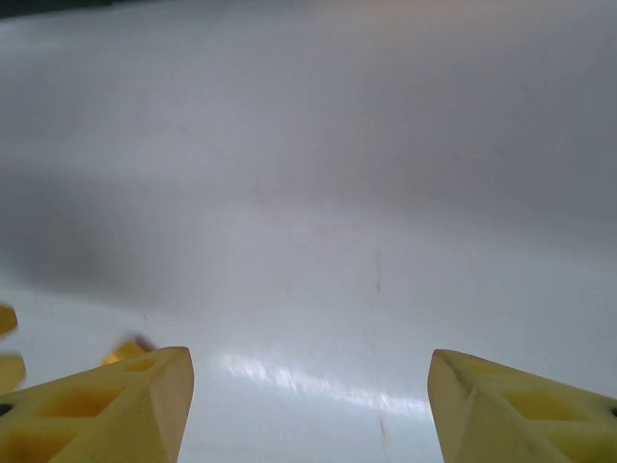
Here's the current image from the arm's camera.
Query: Would you say pixel column 465, row 415 or pixel column 273, row 389 is farther from the camera?
Result: pixel column 273, row 389
Query: Would you say pixel column 605, row 122 or pixel column 72, row 84 is farther from the camera?
Result: pixel column 72, row 84
Query: Would you say pixel column 79, row 405 or pixel column 403, row 79 is farther from the camera?
Result: pixel column 403, row 79
Query: Estimate how far from the lens pixel column 341, row 62 is. Answer in centimeters. Number only.
Result: 20.4
Query: Judging from the image, how far is pixel column 341, row 62 from pixel column 605, row 122 (centimeters)? Number only.
Result: 12.7
